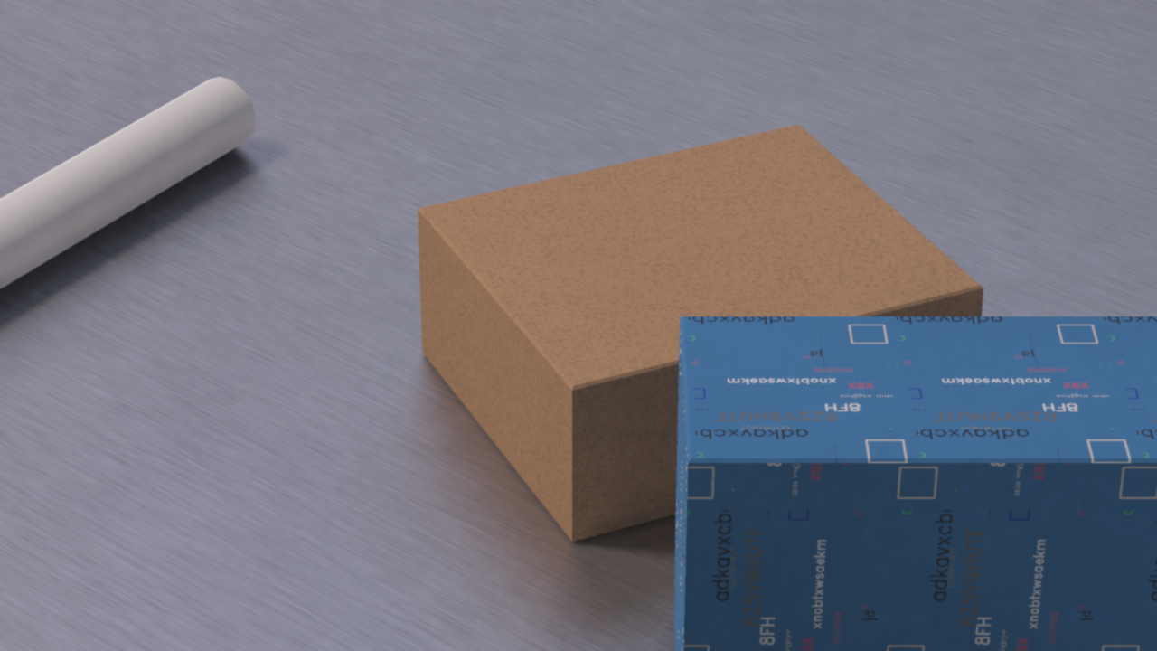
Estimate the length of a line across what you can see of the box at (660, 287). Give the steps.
True size: about 14.0 cm
Opposite edges: (470, 411), (846, 167)
Apparent size = sqrt((846 - 470)^2 + (411 - 167)^2) = 448 px
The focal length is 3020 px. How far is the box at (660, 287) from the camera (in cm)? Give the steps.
Depth = focal length * true size / apparent size = 3020 * 14.0 / 448 = 94.4 cm
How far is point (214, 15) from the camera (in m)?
1.153
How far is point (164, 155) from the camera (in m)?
1.017
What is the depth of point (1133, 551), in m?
0.734
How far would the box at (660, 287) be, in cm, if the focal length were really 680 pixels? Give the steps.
Depth = focal length * true size / apparent size = 680 * 14.0 / 448 = 21.2 cm
